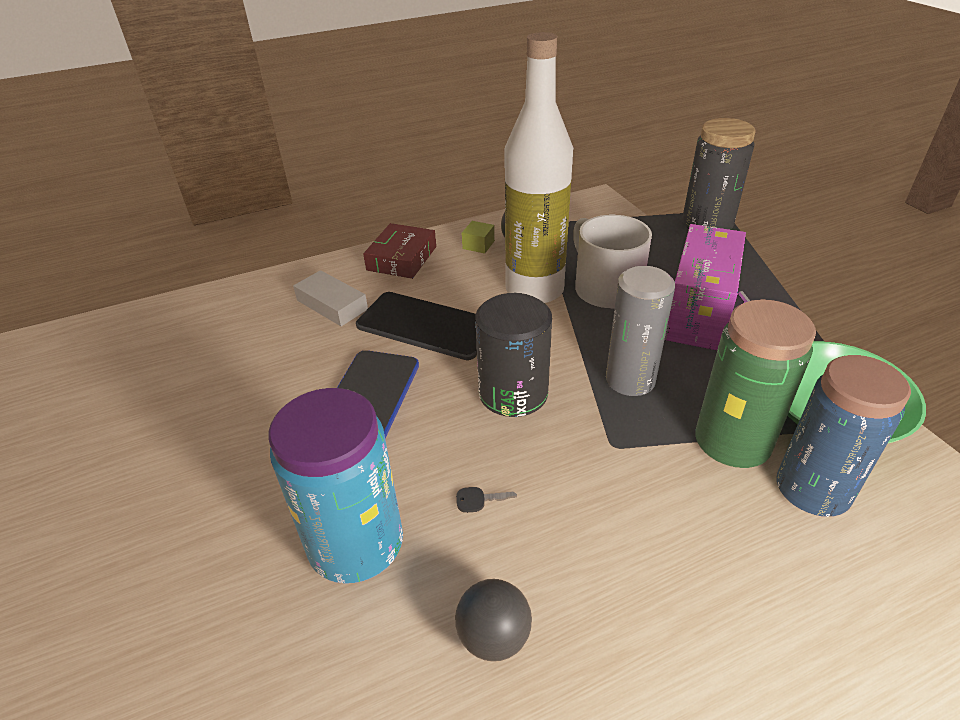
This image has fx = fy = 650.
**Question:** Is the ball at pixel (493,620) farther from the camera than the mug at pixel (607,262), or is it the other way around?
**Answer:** The mug.

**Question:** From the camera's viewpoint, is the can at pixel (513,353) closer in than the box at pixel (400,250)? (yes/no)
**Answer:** Yes.

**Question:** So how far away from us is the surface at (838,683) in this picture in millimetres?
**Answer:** 467 mm.

